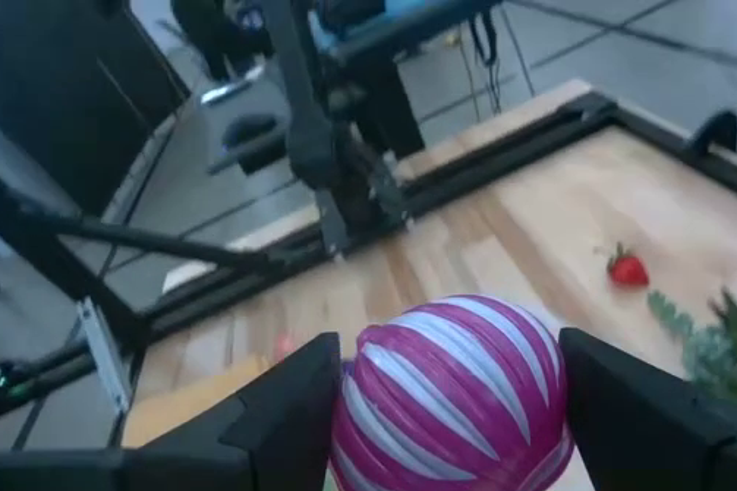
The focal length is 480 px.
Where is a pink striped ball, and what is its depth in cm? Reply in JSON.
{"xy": [454, 444], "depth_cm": 7.8}
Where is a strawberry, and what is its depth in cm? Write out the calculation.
Location: (627, 273)
Opposite edges: (612, 259), (644, 285)
Size in pixels = sqrt((644 - 612)**2 + (285 - 259)**2) = 41 px
True size ~ 3.7 cm
Depth = focal length * true size / size in pixels = 480 * 3.7 / 41 = 43.3 cm
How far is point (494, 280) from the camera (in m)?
0.517
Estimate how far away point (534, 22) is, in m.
3.670
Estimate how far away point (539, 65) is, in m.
3.067
